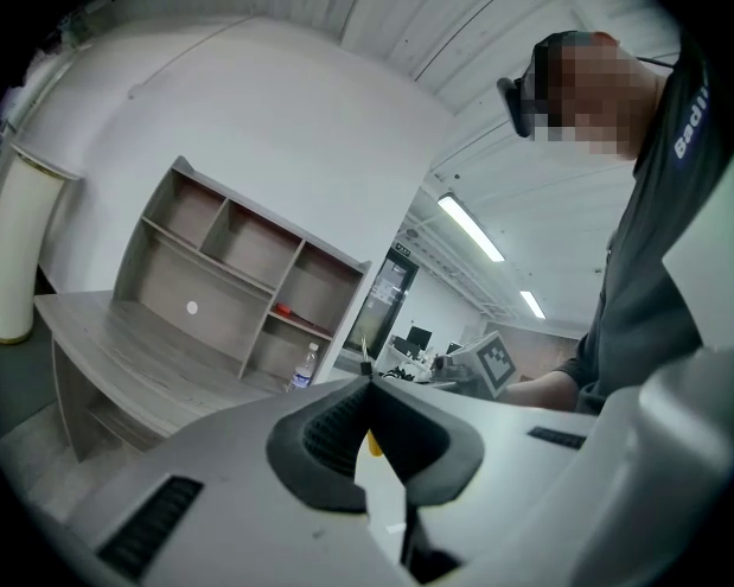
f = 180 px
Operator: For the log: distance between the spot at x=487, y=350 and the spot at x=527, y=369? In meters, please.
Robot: About 4.778 m apart.
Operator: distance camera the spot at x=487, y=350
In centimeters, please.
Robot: About 18.3 cm from the camera.
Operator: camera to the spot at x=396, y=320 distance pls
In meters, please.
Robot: That's 3.739 m.
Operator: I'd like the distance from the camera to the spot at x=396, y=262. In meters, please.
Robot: About 3.822 m from the camera.
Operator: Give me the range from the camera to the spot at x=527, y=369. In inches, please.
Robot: The spot at x=527, y=369 sits about 119.6 in away.
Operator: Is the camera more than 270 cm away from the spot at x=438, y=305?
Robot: yes
